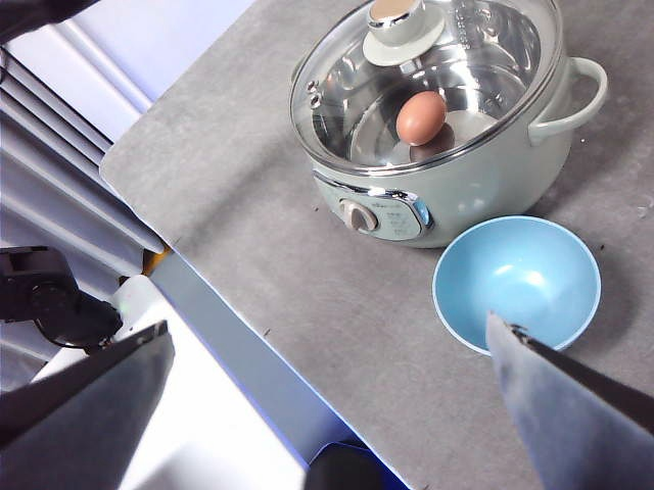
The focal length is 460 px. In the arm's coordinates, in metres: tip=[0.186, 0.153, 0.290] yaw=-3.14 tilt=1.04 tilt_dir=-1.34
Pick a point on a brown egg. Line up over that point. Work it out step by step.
Brown egg: at (421, 116)
Spot straight below the gripper: (467, 486)
Error right in the image ≈ 0.017 m (measured parallel to the ground, though from here the point appears left of the landing spot)
Error up in the image ≈ 0.298 m
Image right, in the arm's axes = (cos(yaw), sin(yaw)) = (cos(-3.14), sin(-3.14)) = (-1.000, -0.002)
Image up, in the arm's axes = (-sin(yaw), cos(yaw)) = (0.002, -1.000)
Move = error right × image right + error up × image up = 0.017 × (-1.000, -0.002) + 0.298 × (0.002, -1.000) = (-0.016, -0.298) m
Target = tip + move = (0.186, 0.153) + (-0.016, -0.298) = (0.170, -0.145) m
Length of the move = √((-0.016)² + (-0.298)²) = 0.298 m
Lined up before moving (within 0.02 m)? 0.298 ≥ 0.02, so no
